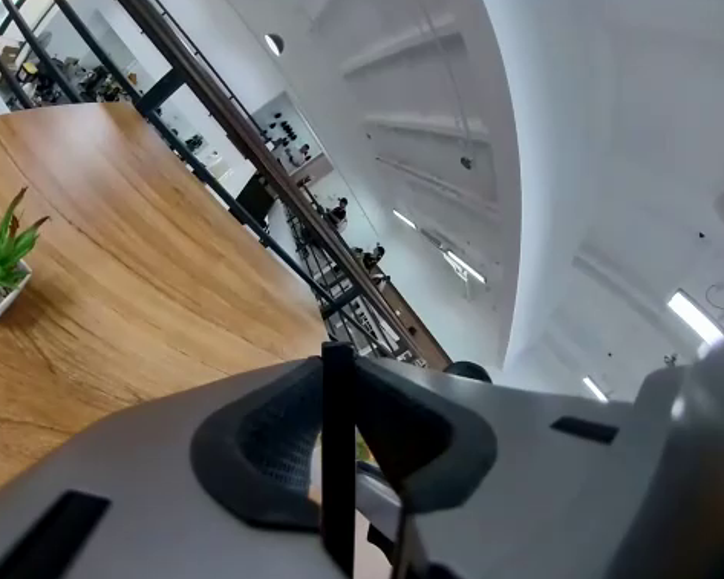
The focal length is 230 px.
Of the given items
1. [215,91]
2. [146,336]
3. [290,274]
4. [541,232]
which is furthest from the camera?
[541,232]

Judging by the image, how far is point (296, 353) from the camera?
1.897 ft

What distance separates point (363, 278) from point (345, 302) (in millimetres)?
175

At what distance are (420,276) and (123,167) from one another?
5618mm

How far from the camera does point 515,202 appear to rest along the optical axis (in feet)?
4.627

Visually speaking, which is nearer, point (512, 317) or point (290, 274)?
point (290, 274)

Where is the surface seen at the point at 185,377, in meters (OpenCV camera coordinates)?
(-0.221, 0.124, 0.247)

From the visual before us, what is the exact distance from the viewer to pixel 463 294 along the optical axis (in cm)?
536.2

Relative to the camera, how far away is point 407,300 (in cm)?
571.1

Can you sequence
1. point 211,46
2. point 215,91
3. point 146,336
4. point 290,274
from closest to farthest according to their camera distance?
point 146,336 → point 215,91 → point 290,274 → point 211,46

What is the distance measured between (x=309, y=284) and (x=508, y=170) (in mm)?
1407

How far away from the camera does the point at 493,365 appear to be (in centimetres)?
458.9

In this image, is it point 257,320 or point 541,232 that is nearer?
point 257,320

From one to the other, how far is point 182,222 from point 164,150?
275 millimetres

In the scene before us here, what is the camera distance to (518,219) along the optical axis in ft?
4.947

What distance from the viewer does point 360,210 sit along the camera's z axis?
17.519 ft

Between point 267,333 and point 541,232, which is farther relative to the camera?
point 541,232

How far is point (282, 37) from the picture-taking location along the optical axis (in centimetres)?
273.5

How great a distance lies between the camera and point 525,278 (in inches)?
84.56

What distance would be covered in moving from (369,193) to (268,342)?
5357mm

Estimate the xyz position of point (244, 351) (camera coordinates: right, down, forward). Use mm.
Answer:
(-212, 120, 392)

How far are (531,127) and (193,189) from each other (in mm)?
1703

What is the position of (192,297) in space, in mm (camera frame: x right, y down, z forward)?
(-282, 24, 330)
